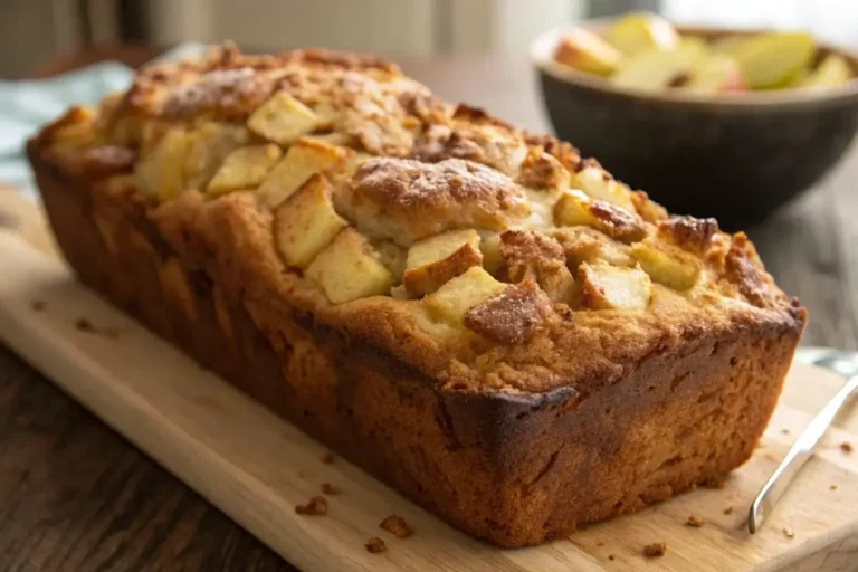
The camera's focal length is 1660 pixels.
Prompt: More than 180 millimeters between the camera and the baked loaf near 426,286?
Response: yes

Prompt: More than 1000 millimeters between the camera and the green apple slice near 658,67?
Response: no

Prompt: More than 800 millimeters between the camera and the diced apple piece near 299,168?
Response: no

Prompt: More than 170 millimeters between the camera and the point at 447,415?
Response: yes

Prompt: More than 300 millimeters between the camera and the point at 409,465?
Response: yes

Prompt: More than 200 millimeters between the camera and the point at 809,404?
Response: yes

